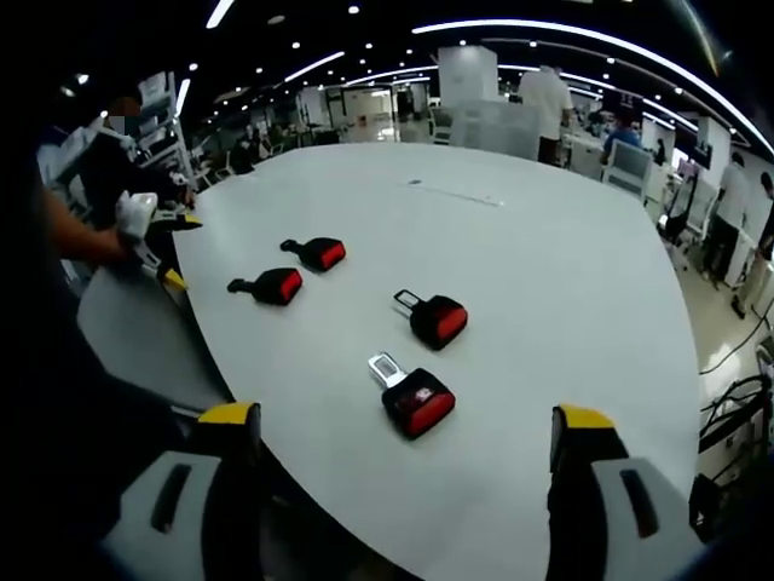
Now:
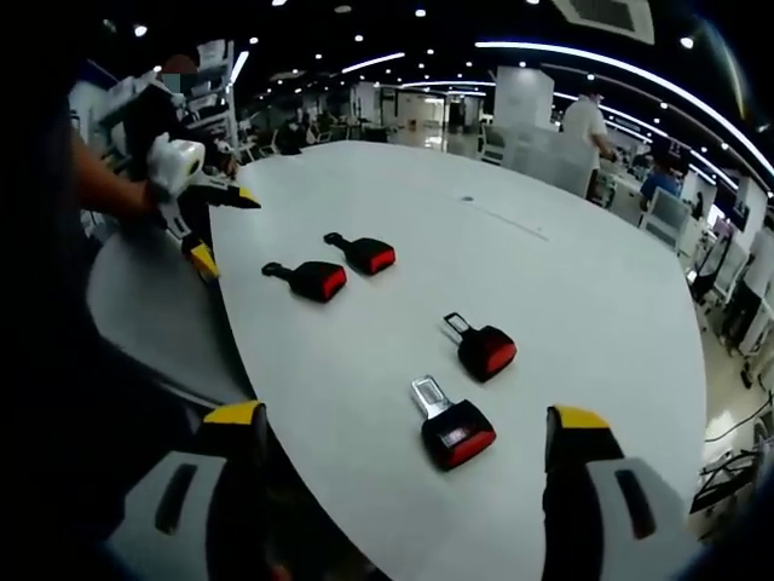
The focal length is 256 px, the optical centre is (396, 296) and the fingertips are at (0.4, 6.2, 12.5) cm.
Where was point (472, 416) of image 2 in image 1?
[428, 383]
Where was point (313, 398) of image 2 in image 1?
[285, 392]
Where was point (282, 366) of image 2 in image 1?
[254, 368]
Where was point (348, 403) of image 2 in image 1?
[316, 390]
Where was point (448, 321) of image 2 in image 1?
[397, 299]
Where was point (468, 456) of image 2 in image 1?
[432, 422]
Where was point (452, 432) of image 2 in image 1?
[411, 400]
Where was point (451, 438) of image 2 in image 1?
[409, 405]
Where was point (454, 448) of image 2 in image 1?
[412, 414]
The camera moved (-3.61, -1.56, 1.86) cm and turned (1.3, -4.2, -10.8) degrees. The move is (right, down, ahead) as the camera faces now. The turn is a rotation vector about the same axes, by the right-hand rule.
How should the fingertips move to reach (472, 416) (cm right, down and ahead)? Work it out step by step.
In image 1: (428, 383)
Lens distortion: too large to triangulate
Depth ~ 18.5 cm
Right of the camera ~ 6.2 cm
Down from the camera ~ 9.8 cm
Offset = (right, down, depth) - fingertips = (6.2, 9.8, 18.5) - (0.4, 6.2, 12.5) = (5.8, 3.6, 6.0) cm
Between the fingers? no
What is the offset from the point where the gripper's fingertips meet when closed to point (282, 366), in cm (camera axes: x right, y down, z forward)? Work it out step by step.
In image 1: (254, 368)
Lens distortion: noticeable, but triangulation still works here
Without the rotation = (254, 368) rotated by (-1.3, 4.2, 10.8) degrees = (266, 346)
Shift in y = 346 - 366 = -20 px
Pixels from centre = 346 - 296 = 50 px
Depth = (focal length * move down - pixels from centre * move ahead) / shift = (256 * (-1.56) - 50 * 1.86) / (-20) = (-399.36 - 93) / (-20) = -492.36 / (-20) = 24.6 cm
Right of the camera ~ -12.1 cm
Down from the camera ~ 7.5 cm
Offset = (right, down, depth) - fingertips = (-12.1, 7.5, 24.6) - (0.4, 6.2, 12.5) = (-12.5, 1.3, 12.1) cm
Between the fingers? no
